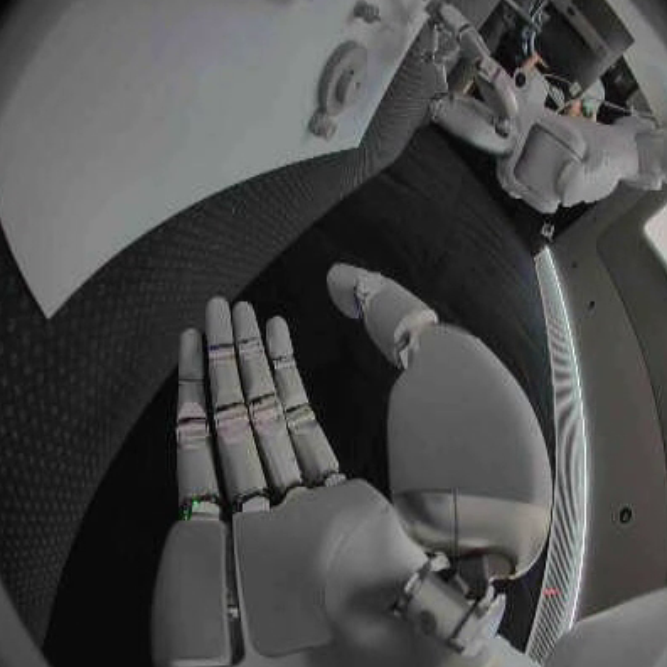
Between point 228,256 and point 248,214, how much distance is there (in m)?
0.040

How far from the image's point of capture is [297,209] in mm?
295

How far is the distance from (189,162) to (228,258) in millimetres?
115

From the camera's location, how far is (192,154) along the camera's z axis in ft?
0.341

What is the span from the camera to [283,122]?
0.500ft

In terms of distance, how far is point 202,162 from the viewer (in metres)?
0.115

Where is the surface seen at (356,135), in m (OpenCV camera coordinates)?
(0.029, -0.231, 0.285)

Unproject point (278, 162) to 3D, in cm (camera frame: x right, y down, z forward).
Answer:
(-5.1, -12.6, 18.5)

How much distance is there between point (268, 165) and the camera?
17.6cm

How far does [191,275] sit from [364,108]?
261 mm

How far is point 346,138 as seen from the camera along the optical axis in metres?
0.266

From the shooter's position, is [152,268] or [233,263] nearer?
[152,268]

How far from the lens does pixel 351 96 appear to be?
173 millimetres

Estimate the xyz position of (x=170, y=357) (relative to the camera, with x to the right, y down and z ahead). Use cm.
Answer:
(-17.4, 1.9, 20.8)

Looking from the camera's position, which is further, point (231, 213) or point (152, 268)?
point (231, 213)

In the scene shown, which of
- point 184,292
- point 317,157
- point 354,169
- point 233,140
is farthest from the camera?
point 354,169

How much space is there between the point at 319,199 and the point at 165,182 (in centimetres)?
27.1

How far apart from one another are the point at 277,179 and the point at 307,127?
52mm

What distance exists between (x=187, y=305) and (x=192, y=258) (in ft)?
0.150

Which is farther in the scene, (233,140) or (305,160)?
(305,160)

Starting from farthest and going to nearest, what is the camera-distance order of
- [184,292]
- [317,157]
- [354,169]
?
1. [354,169]
2. [317,157]
3. [184,292]

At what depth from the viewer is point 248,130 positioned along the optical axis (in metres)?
0.129

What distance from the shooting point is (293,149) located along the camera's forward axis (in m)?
0.190
